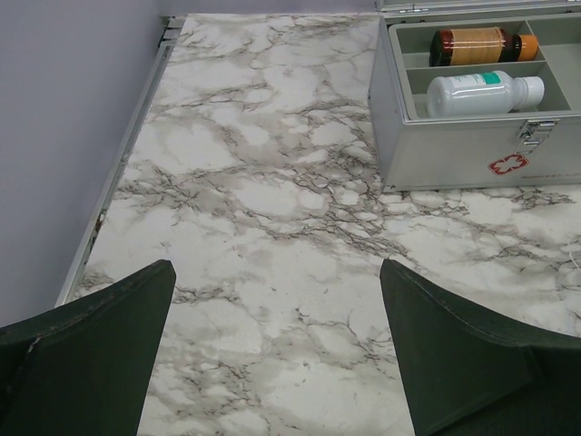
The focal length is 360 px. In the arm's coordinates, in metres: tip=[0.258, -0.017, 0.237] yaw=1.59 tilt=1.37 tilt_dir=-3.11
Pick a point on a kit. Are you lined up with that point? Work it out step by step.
Kit: at (473, 111)
Going straight down, the gripper lands at: (300, 352)
Gap right in the image ~ 0.171 m
Gap up in the image ~ 0.195 m
Image right, in the arm's axes = (cos(yaw), sin(yaw)) = (cos(1.59), sin(1.59)) = (-0.019, 1.000)
Image up, in the arm's axes = (-sin(yaw), cos(yaw)) = (-1.000, -0.019)
Move = gap right * image right + gap up * image up = 0.171 * (-0.019, 1.000) + 0.195 * (-1.000, -0.019) = (-0.198, 0.167) m
Goal = tip + move = (0.258, -0.017) + (-0.198, 0.167) = (0.060, 0.150) m
Distance to move = sqrt((-0.198)**2 + 0.167**2) = 0.259 m
Lined up (within 0.02 m)? 0.259 >= 0.02, so no
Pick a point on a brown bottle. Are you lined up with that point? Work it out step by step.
Brown bottle: at (455, 45)
Going straight down, the gripper lands at: (300, 352)
Gap right in the image ~ 0.167 m
Gap up in the image ~ 0.273 m
Image right, in the arm's axes = (cos(yaw), sin(yaw)) = (cos(1.59), sin(1.59)) = (-0.019, 1.000)
Image up, in the arm's axes = (-sin(yaw), cos(yaw)) = (-1.000, -0.019)
Move = gap right * image right + gap up * image up = 0.167 * (-0.019, 1.000) + 0.273 * (-1.000, -0.019) = (-0.276, 0.162) m
Goal = tip + move = (0.258, -0.017) + (-0.276, 0.162) = (-0.018, 0.145) m
Distance to move = sqrt((-0.276)**2 + 0.162**2) = 0.320 m
Lined up (within 0.02 m)? 0.320 >= 0.02, so no
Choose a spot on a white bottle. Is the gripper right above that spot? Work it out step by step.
White bottle: at (493, 93)
Going straight down, the gripper lands at: (300, 352)
Gap right in the image ~ 0.187 m
Gap up in the image ~ 0.205 m
Image right, in the arm's axes = (cos(yaw), sin(yaw)) = (cos(1.59), sin(1.59)) = (-0.019, 1.000)
Image up, in the arm's axes = (-sin(yaw), cos(yaw)) = (-1.000, -0.019)
Move = gap right * image right + gap up * image up = 0.187 * (-0.019, 1.000) + 0.205 * (-1.000, -0.019) = (-0.209, 0.183) m
Goal = tip + move = (0.258, -0.017) + (-0.209, 0.183) = (0.049, 0.166) m
Distance to move = sqrt((-0.209)**2 + 0.183**2) = 0.278 m
Lined up (within 0.02 m)? 0.278 >= 0.02, so no
